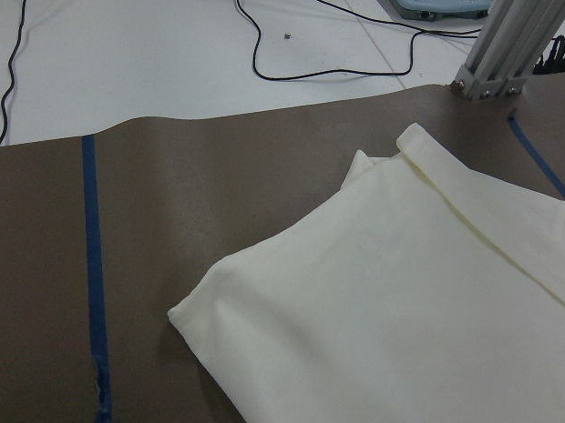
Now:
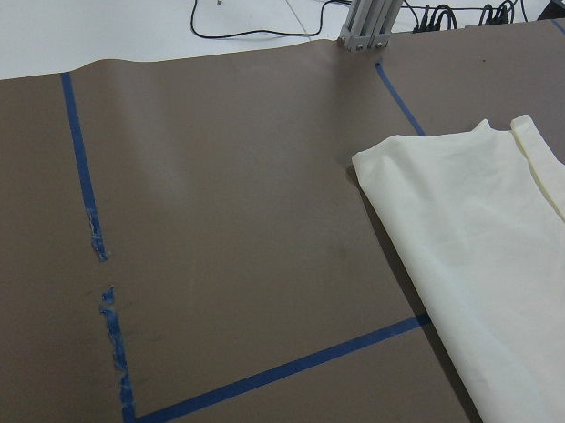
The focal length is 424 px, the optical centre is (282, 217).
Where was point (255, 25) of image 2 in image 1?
[330, 63]
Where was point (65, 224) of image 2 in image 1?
[57, 384]
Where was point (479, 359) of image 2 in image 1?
out of view
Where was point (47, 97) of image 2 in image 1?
[60, 171]
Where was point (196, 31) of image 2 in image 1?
[259, 72]
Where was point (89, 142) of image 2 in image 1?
[109, 240]
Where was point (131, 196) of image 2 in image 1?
[161, 333]
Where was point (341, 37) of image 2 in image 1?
[458, 82]
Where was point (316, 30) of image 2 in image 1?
[406, 68]
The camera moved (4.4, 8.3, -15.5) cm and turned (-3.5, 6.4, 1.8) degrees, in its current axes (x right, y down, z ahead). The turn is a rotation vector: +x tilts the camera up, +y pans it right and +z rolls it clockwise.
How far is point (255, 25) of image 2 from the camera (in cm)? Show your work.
Match in image 1: (330, 63)
Lens distortion: small
With the camera's turn undone = (330, 63) rotated by (3.5, -6.4, -1.8) degrees = (278, 33)
Shift in x = 278 - 255 = 23 px
Pixels from centre = 278 - 282 = -4 px
Depth = (focal length * move right - pixels from centre * move ahead) / shift = (424 * 4.4 - (-4) * (-15.5)) / 23 = (1865.6 - 62) / 23 = 1803.6 / 23 = 78.4 cm
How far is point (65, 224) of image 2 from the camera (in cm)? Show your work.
Match in image 1: (57, 384)
Lens distortion: small
With the camera's turn undone = (57, 384) rotated by (3.5, -6.4, -1.8) degrees = (4, 373)
Shift in y = 373 - 224 = 149 px
Pixels from centre = 373 - 217 = 156 px
Depth = (focal length * move down - pixels from centre * move ahead) / shift = (424 * 8.3 - 156 * (-15.5)) / 149 = (3519.2 - (-2418)) / 149 = 5937.2 / 149 = 39.8 cm
